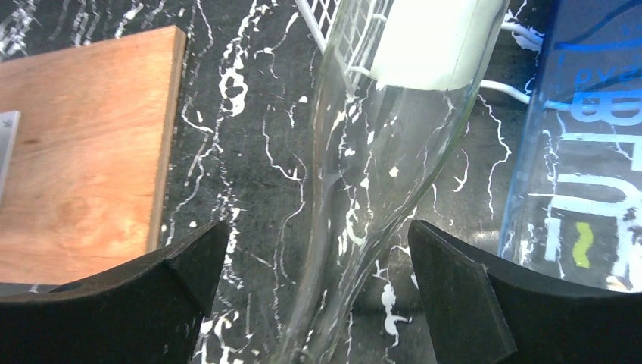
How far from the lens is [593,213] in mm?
177

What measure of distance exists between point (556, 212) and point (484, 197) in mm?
37

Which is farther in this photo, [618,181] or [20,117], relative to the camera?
[20,117]

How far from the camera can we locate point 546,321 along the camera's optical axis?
0.059 m

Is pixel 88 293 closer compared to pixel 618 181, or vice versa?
pixel 88 293

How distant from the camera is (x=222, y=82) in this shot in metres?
0.272

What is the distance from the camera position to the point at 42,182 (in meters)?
0.287

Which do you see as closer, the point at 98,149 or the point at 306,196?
the point at 306,196

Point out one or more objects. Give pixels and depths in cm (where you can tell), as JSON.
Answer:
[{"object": "blue bottle", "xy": [583, 152], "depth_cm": 18.3}, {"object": "wine bottle", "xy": [379, 152]}]

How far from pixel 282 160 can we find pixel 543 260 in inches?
6.85

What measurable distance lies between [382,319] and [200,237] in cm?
12.9

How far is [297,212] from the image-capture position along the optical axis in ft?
0.746

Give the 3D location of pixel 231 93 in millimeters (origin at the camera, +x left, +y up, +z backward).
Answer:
(74, 75, -267)

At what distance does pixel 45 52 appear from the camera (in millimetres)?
350

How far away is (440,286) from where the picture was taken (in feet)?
0.362

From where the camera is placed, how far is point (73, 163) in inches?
11.08

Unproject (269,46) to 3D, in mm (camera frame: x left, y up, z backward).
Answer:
(42, 113, -266)

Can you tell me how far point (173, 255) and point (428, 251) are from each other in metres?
0.088
